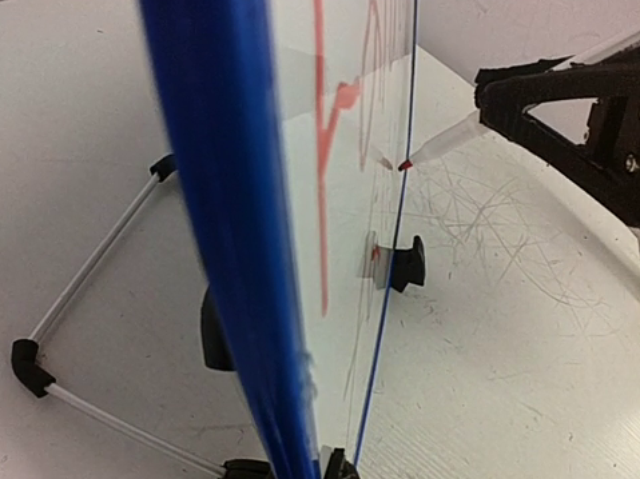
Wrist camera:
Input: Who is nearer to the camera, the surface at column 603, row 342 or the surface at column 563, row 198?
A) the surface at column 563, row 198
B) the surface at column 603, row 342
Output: B)
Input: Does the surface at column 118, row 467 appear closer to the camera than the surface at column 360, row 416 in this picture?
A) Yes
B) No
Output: A)
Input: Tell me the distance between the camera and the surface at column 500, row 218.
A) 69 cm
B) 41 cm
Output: B)
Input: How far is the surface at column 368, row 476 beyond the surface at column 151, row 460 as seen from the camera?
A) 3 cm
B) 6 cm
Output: A)
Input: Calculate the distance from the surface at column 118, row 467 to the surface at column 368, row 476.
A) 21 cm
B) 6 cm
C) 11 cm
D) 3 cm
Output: C)
